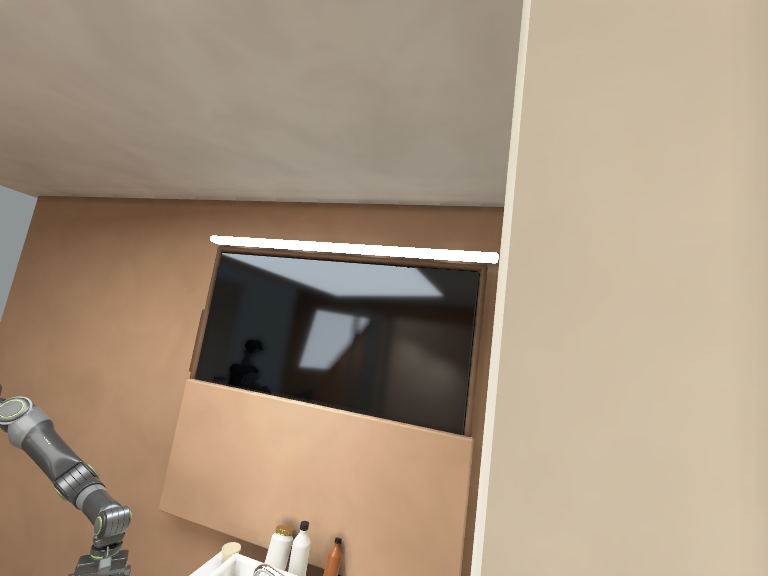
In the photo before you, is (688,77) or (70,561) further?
(70,561)

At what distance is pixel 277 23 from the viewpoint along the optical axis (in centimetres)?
79.6

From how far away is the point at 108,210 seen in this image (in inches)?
90.76

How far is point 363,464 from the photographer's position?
147.2cm

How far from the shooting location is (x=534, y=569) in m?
0.19

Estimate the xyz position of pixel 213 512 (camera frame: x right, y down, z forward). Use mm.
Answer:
(-802, 1057, 1614)

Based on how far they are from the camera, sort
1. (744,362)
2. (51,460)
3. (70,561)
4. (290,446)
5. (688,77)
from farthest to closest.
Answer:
(70,561), (290,446), (51,460), (688,77), (744,362)

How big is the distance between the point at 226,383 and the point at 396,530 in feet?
3.46

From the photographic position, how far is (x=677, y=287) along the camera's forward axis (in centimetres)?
19.3

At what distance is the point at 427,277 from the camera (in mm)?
1577

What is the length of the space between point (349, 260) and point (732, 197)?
61.00 inches

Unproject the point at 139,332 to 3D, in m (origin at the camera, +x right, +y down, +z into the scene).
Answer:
(-1.461, 0.266, 2.050)

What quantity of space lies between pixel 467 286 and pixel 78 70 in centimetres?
154.5

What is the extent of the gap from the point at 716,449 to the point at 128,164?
2.24 metres

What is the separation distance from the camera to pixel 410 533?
1375 millimetres

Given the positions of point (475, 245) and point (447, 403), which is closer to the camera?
point (447, 403)

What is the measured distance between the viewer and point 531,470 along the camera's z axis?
0.20 metres

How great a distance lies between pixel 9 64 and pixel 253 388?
1.46 m

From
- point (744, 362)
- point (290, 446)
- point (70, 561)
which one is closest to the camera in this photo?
point (744, 362)

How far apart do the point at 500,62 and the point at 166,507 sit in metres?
2.27

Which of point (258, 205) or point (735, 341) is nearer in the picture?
point (735, 341)

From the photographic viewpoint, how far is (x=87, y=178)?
2015mm

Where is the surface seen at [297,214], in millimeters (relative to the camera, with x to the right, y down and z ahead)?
(-480, -408, 1904)
